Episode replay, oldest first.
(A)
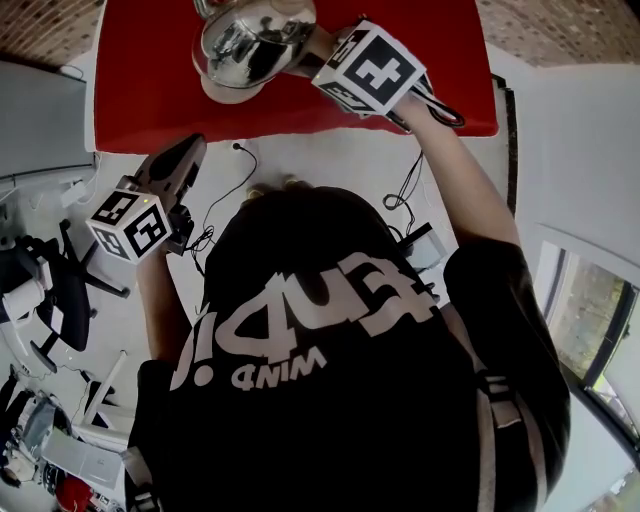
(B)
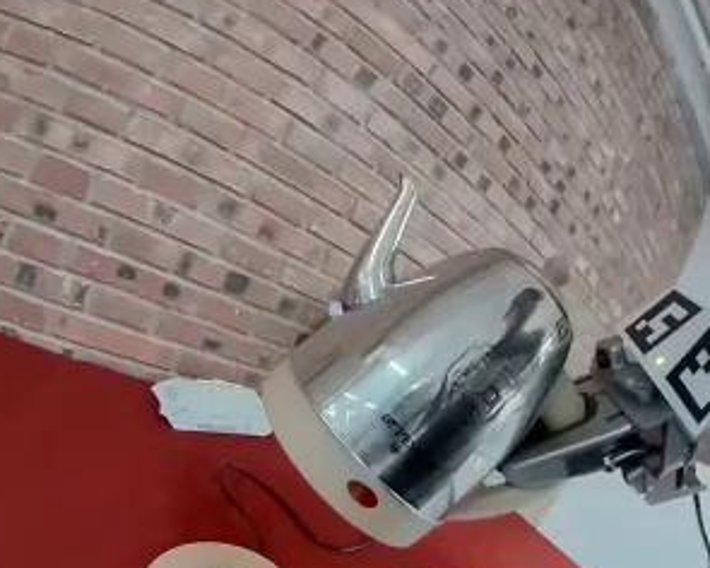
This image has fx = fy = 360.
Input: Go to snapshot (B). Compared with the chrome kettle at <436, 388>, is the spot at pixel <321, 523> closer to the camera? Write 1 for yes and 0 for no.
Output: 0
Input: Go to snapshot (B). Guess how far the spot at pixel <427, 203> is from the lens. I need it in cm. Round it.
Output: 84 cm
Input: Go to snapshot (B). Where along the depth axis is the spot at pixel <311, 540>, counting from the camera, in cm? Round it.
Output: 40 cm
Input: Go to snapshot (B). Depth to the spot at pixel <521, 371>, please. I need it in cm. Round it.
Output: 19 cm
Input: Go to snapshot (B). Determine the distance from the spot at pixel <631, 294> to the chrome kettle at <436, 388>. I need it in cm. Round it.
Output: 153 cm
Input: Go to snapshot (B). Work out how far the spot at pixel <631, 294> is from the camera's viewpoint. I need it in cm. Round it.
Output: 126 cm
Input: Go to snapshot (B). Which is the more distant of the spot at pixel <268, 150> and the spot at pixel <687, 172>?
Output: the spot at pixel <687, 172>
